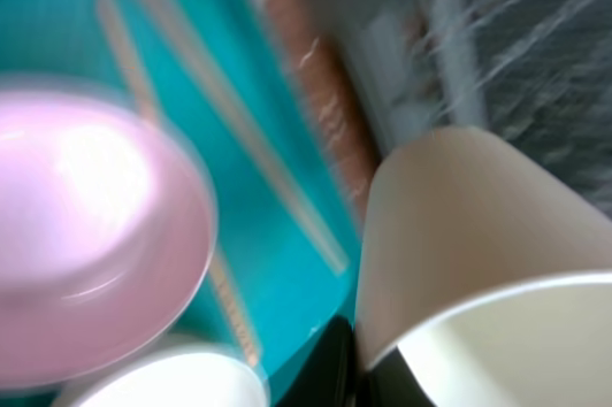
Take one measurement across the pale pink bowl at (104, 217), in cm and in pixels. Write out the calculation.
Actual size ≈ 12.4 cm
Edges: (101, 101), (101, 366)
Apparent size = 366 - 101 = 265 px
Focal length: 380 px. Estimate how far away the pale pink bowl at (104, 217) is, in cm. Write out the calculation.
Depth = focal length × actual size / apparent size = 380 × 12.4 / 265 = 17.8 cm
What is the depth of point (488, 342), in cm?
12.2
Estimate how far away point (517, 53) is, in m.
0.368
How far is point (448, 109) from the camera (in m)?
0.211
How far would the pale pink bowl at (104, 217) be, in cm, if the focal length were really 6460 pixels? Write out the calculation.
Depth = focal length × actual size / apparent size = 6460 × 12.4 / 265 = 302.3 cm
